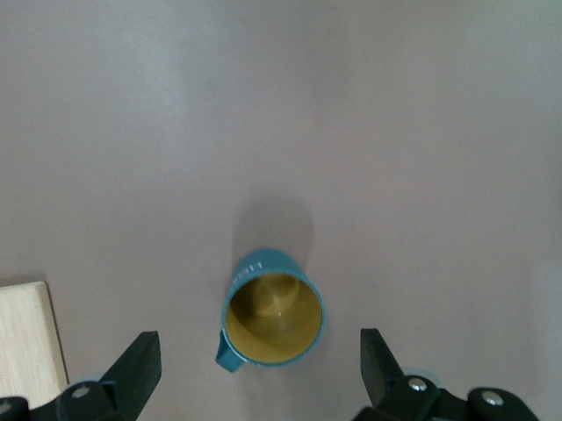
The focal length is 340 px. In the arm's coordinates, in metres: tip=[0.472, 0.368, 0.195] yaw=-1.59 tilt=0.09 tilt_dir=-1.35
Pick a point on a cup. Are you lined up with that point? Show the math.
Cup: pixel (273, 317)
Where the gripper would land: (256, 268)
Gap right in the image ≈ 0.017 m
Gap up in the image ≈ -0.068 m
Image right, in the arm's axes = (cos(yaw), sin(yaw)) = (cos(-1.59), sin(-1.59)) = (-0.019, -1.000)
Image up, in the arm's axes = (-sin(yaw), cos(yaw)) = (1.000, -0.019)
Move = gap right × image right + gap up × image up = 0.017 × (-0.019, -1.000) + (-0.068) × (1.000, -0.019) = (-0.068, -0.016) m
New position = tip + move = (0.472, 0.368) + (-0.068, -0.016) = (0.404, 0.352) m
Length of the move = √((-0.068)² + (-0.016)²) = 0.070 m
Lined up (within 0.02 m)? 0.070 ≥ 0.02, so no
